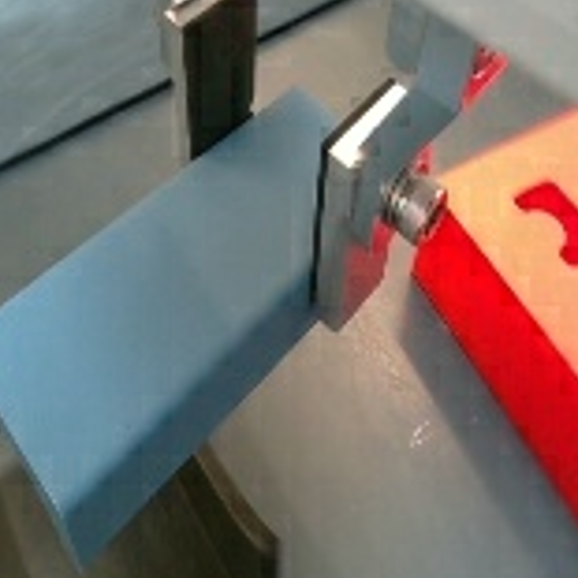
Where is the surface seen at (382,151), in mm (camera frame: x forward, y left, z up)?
(116, -18, 20)

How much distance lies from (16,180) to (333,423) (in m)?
0.239

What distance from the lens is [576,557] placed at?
257mm

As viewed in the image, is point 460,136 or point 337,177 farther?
point 460,136

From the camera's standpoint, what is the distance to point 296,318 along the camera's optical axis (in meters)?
0.144

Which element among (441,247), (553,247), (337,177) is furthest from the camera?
(441,247)

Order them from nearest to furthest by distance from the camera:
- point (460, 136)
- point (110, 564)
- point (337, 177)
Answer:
point (337, 177)
point (110, 564)
point (460, 136)

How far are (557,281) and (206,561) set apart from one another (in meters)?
0.182

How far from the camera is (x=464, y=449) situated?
0.926 ft

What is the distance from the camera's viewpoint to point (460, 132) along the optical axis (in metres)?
0.408

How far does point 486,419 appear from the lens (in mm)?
291

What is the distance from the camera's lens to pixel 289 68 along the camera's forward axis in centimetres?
44.1

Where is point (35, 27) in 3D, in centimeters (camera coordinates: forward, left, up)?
(38.3, 16.9, 13.0)

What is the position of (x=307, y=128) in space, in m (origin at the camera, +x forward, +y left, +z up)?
(0.163, -0.005, 0.033)

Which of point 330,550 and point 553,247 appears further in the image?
point 553,247

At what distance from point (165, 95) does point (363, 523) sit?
0.274m

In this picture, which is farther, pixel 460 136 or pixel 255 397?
pixel 460 136

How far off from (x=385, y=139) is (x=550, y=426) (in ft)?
0.629

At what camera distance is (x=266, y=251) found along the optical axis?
14.0 cm

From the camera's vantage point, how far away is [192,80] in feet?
0.476

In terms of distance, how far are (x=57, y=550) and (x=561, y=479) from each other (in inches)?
8.90

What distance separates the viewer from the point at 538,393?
0.268m

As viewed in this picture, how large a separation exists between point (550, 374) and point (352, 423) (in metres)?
0.090
